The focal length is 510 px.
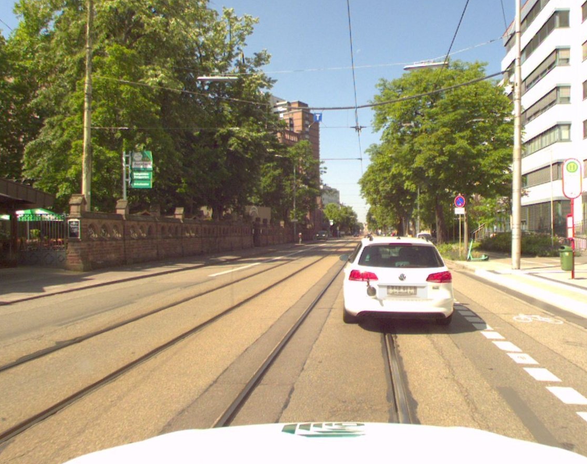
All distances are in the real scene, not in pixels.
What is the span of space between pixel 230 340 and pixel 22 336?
10.6 ft

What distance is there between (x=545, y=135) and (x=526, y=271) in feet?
101

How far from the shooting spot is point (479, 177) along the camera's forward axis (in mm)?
27018

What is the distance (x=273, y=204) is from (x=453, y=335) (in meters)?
60.6

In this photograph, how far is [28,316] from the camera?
9.85m

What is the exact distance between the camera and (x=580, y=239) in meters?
30.5

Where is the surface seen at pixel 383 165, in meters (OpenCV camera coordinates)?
(7.07, -5.03, 38.80)

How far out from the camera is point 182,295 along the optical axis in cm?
1247

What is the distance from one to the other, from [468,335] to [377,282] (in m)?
1.60

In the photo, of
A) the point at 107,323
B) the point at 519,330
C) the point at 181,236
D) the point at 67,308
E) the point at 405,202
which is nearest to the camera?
the point at 519,330

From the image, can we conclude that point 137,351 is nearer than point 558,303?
Yes

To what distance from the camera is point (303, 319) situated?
29.1ft

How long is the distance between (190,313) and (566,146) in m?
40.4

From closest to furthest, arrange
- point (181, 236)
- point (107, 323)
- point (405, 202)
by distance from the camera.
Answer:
point (107, 323) < point (181, 236) < point (405, 202)

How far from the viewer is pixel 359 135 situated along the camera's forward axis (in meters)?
20.9

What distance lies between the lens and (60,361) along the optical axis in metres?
6.26

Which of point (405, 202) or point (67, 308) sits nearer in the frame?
point (67, 308)

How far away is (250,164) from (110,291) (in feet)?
110

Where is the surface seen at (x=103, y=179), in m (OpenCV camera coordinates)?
(-9.22, -2.54, 25.20)

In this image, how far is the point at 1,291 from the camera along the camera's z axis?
13584 mm

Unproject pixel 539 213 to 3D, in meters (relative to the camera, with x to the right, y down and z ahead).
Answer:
(22.87, -1.70, 45.92)

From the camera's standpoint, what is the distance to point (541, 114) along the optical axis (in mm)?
44376

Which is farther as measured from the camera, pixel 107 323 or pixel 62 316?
pixel 62 316
